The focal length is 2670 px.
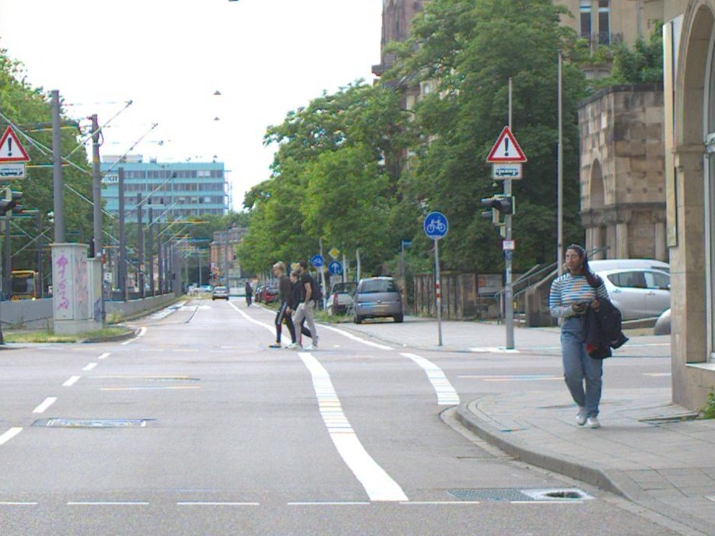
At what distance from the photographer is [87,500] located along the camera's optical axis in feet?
57.3

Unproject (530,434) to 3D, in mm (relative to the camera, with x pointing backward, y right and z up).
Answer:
(-25096, 1623, -1551)

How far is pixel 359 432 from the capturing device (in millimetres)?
26427

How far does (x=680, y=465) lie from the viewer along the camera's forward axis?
62.3 ft

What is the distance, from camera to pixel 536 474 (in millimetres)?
20247

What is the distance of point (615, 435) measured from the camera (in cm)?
2362

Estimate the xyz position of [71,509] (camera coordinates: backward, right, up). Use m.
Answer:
(-16.66, -1.79, -1.50)

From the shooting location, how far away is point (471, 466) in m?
21.7

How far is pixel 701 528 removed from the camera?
15.5m

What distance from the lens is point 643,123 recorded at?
77.2m

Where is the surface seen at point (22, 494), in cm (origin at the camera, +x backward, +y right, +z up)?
(-1804, -228, -153)

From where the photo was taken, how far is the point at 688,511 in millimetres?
16638
